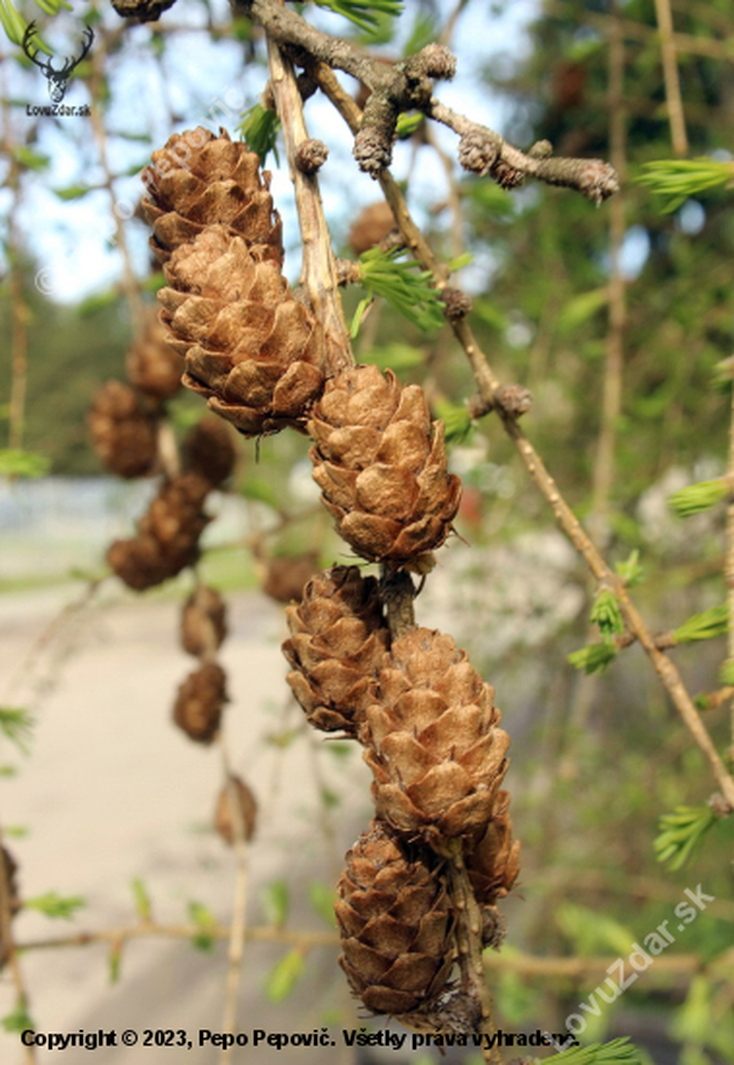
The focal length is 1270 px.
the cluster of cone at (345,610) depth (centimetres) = 20.3
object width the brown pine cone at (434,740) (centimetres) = 2.0
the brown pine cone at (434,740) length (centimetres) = 3.0
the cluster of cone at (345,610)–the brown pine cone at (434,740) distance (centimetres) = 2.9
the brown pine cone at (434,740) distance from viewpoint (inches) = 7.2
